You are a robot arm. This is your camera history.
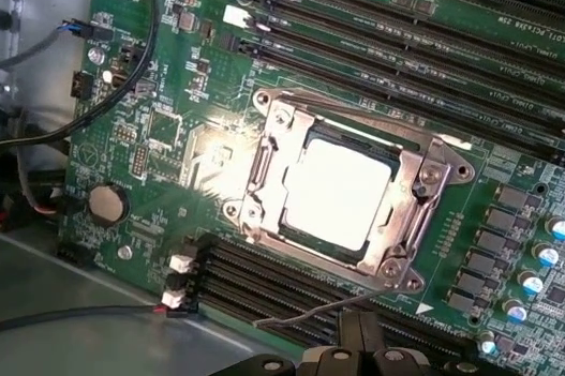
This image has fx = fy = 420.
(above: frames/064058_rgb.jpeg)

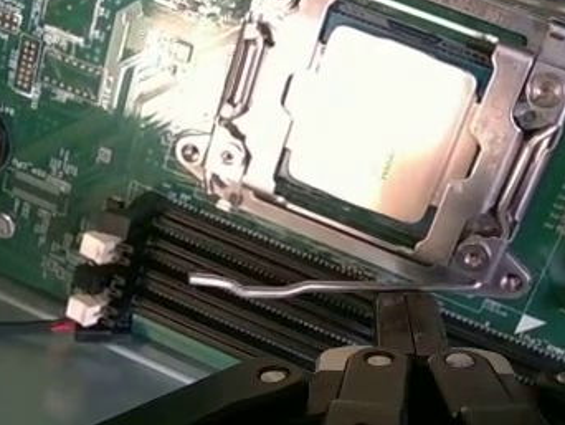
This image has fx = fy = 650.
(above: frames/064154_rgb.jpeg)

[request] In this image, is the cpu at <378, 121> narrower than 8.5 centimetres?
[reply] yes
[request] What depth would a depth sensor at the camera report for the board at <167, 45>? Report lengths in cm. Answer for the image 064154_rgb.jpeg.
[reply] 18 centimetres
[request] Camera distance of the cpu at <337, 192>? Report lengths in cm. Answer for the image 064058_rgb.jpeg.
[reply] 19 centimetres
